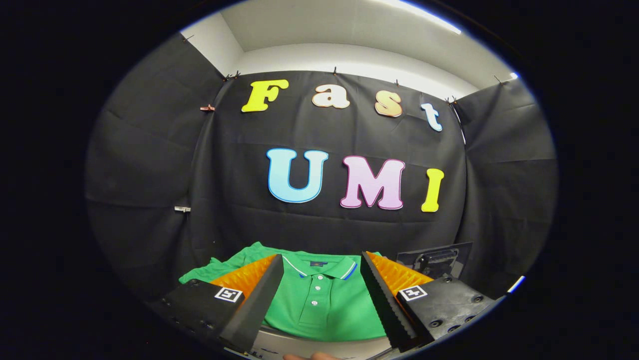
[request] Find the depth of the green polo shirt at [319, 305]. (in centimetres) Reply in plain English.
[reply] It's about 18.2 cm away.
[request] distance camera point [420, 164]
(in centimetres) Reply in plain English.
[reply] Around 90.1 cm.
[request] Report the depth value at point [394, 179]. (in centimetres) Reply in plain English.
[reply] It's 88.6 cm away.
[request] Is point [235, 207] located more distant from the camera compared to point [305, 277]? (yes/no)
[reply] Yes.
